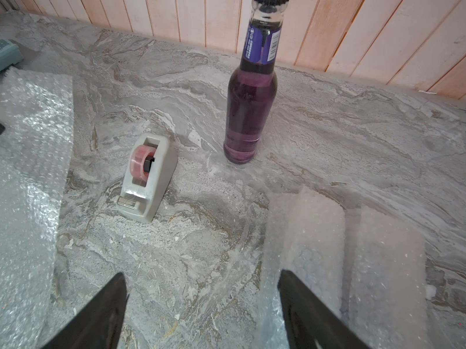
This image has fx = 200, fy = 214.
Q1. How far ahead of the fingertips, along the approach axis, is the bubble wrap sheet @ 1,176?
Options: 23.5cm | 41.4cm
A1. 23.5cm

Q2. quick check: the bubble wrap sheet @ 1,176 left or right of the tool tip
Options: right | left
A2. left

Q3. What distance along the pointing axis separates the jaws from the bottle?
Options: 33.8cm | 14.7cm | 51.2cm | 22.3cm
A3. 14.7cm

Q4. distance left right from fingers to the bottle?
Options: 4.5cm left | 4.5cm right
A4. 4.5cm right

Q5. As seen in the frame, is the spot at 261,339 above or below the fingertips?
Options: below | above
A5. below

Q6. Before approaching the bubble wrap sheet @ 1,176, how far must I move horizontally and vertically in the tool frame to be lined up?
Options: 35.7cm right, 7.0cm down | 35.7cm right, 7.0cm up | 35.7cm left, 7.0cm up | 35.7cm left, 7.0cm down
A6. 35.7cm left, 7.0cm down

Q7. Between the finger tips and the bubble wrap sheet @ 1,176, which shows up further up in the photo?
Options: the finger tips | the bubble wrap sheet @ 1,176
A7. the bubble wrap sheet @ 1,176

